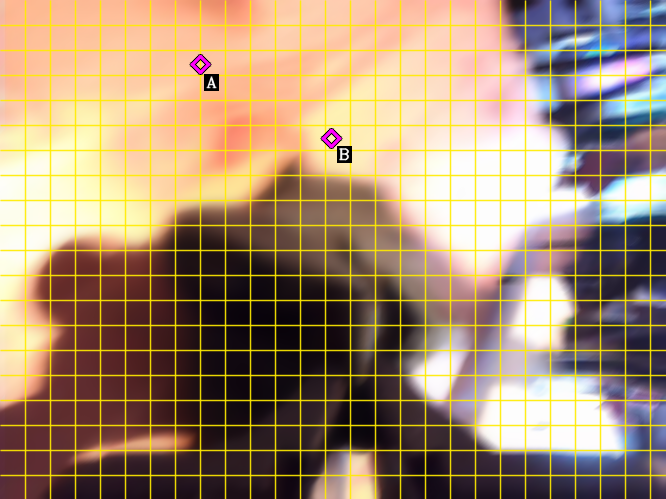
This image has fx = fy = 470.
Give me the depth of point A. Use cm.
approx. 21.0 cm
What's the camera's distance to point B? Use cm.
approx. 27.2 cm
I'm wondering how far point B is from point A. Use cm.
approx. 8.5 cm
